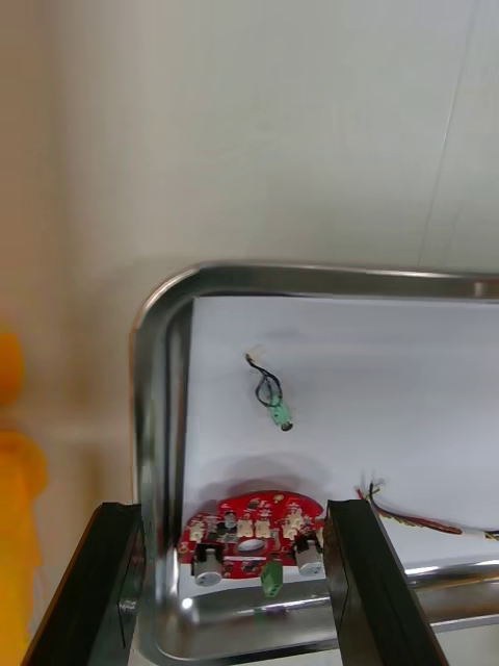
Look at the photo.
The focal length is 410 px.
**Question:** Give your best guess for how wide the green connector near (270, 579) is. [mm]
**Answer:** 14 mm

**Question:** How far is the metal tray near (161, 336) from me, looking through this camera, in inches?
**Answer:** 6.8 in

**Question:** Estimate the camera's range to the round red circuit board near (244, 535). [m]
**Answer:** 0.235 m

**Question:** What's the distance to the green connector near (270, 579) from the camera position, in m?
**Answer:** 0.259 m

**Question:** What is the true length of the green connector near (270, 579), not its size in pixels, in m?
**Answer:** 0.025 m

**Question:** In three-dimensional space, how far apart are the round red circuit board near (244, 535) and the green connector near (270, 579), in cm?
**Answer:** 5.0 cm

